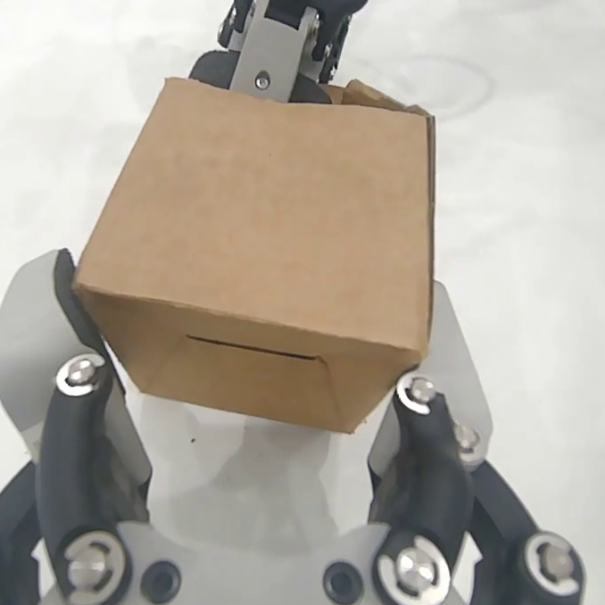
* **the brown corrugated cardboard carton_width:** 3 inches
